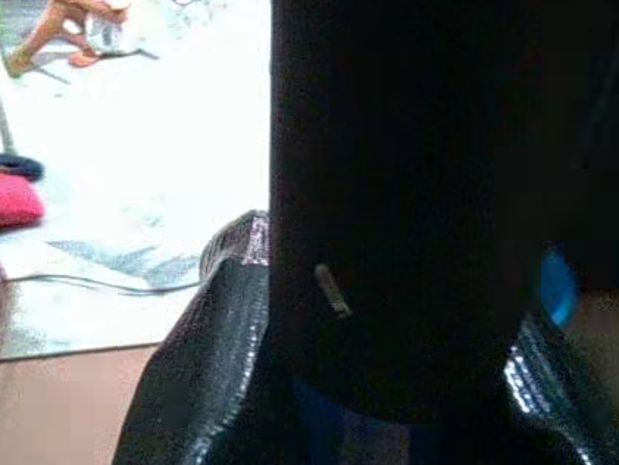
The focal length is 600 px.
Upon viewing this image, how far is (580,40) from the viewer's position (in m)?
0.05

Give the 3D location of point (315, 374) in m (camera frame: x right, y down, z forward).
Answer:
(0.001, 0.014, 0.061)

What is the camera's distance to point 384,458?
0.07 metres

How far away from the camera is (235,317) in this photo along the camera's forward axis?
2.57 inches

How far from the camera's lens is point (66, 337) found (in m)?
1.09

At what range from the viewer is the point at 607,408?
0.06 m

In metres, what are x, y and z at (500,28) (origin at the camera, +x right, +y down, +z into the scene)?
(0.017, -0.018, 0.052)

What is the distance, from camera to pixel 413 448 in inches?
2.60

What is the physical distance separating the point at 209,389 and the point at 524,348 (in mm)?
33

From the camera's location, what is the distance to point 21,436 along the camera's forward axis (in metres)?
0.94

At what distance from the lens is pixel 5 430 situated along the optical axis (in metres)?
0.94

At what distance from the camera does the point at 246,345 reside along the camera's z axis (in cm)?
6.3

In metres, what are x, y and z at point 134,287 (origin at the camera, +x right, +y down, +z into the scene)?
(-0.346, 0.107, 1.189)
